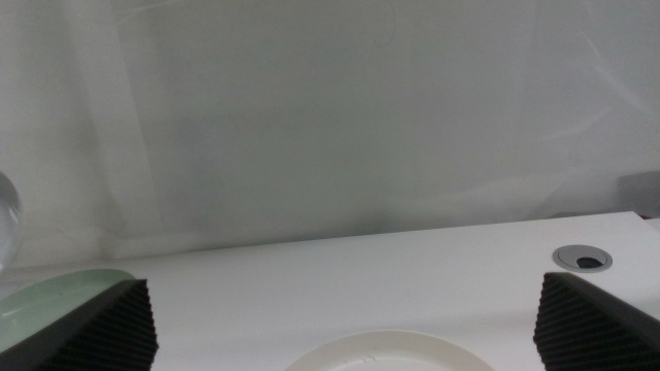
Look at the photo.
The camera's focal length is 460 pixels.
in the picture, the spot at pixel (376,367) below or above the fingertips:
below
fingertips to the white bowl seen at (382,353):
294mm
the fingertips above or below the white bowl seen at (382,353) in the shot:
above
